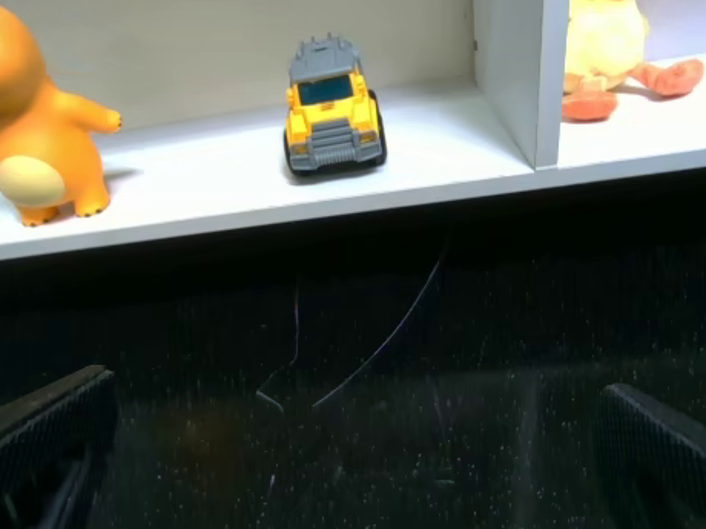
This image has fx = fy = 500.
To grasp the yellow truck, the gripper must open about fifty-seven millimetres.
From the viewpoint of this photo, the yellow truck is three hundred six millimetres away.
